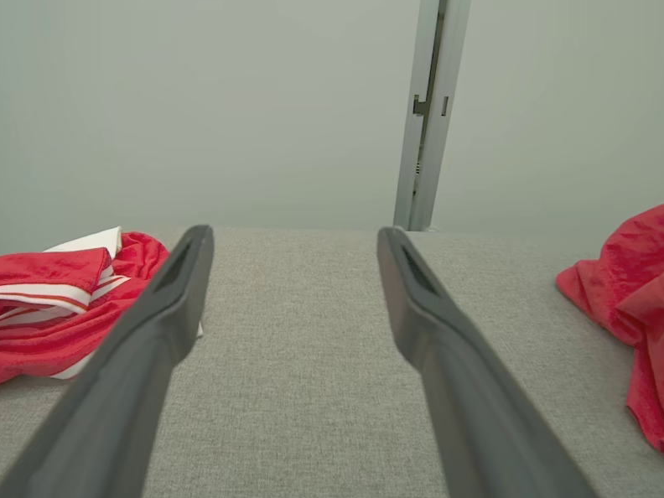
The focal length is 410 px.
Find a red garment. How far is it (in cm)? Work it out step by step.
Position in the image: (19, 312)
Opposite edges: (17, 254), (50, 376)
Apparent size = √((50 - 17)² + (376 - 254)²) = 126 px
Physical size ≈ 9.0 cm
Depth = focal length × physical size / apparent size = 410 × 9.0 / 126 = 29.3 cm
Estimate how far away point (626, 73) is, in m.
0.686
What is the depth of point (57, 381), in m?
0.288
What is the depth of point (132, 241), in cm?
41.8
